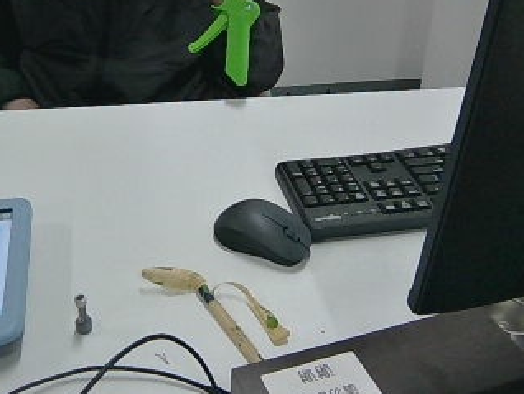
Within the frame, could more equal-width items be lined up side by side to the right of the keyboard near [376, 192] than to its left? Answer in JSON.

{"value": "no"}

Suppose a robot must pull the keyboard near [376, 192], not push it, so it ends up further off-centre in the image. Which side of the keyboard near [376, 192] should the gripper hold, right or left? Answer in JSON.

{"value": "right"}

